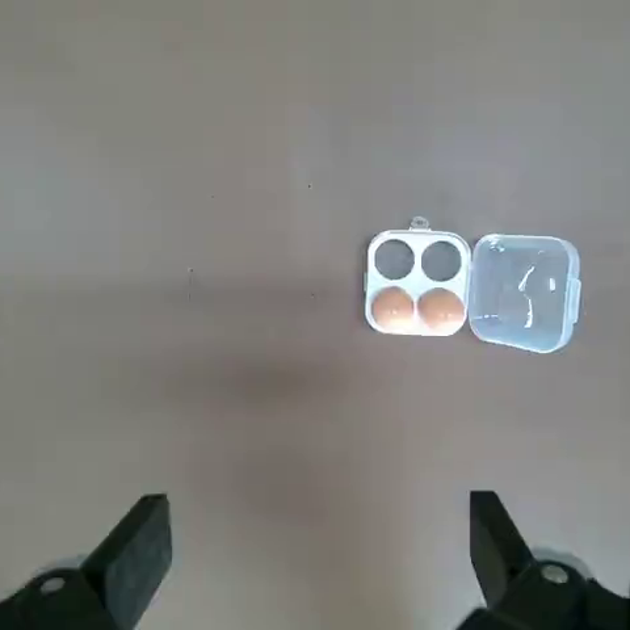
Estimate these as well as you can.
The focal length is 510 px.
Question: Which way is the eggs from the gripper, left or right? Answer in a sentence.
Answer: I'd say right.

Question: How far forward must the end effector still travel before its fingertips come level with the eggs? Tell me briefly.
Answer: 35.5 cm.

Question: State the up/down offset of the eggs from the gripper's pointing line in the gripper's frame. Answer in a sentence.
Answer: Go 2.2 cm up.

